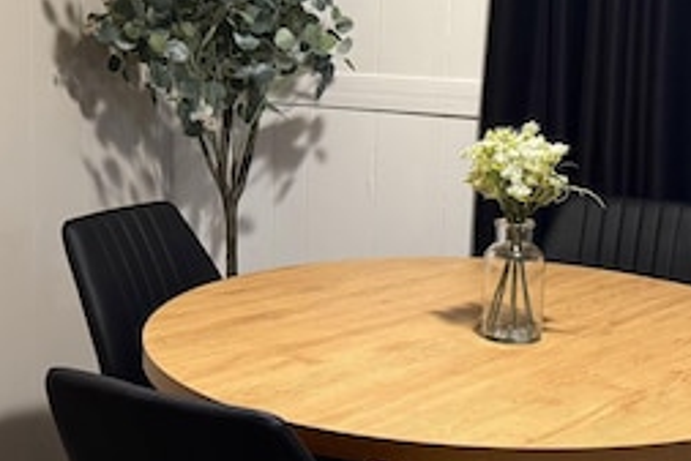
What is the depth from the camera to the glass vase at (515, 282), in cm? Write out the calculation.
Edges: (512, 220), (510, 345)
Real size across the view ≈ 20.5 cm
Size in pixels = √((512 - 510)² + (345 - 220)²) = 125 px
Focal length ≈ 1240 px
Distance from the camera = focal length · real size / size in pixels = 1240 · 20.5 / 125 = 203.4 cm
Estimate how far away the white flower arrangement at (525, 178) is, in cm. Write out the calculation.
Edges: (473, 192), (596, 192)
Real size across the view ≈ 19.6 cm
Size in pixels = 596 - 473 = 123 px
Distance from the camera = focal length · real size / size in pixels = 1240 · 19.6 / 123 = 197.6 cm
